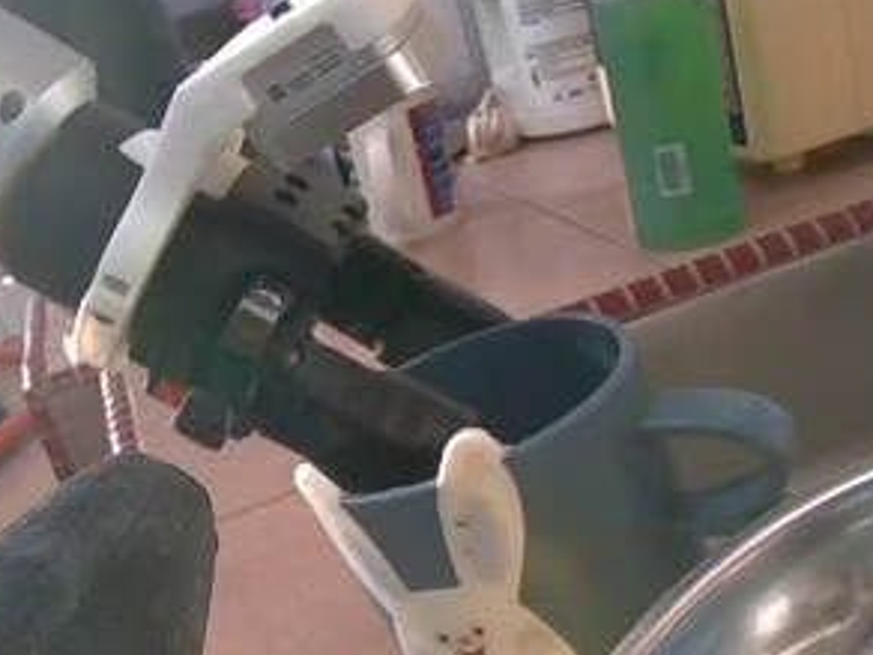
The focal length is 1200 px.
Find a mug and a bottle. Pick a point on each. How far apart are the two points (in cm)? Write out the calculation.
Mug: at (611, 435), depth ≈ 24.9 cm
Bottle: at (659, 31), depth ≈ 60.4 cm
Gap across the image ≈ 21.2 cm
Depth gap = 60.4 − 24.9 = 35.5 cm
Straight-line distance = √(gap across the image² + depth gap²) = √(21.2² + 35.5²) = 41.3 cm
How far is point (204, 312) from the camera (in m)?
0.27
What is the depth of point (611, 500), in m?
0.25
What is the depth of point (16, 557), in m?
0.07
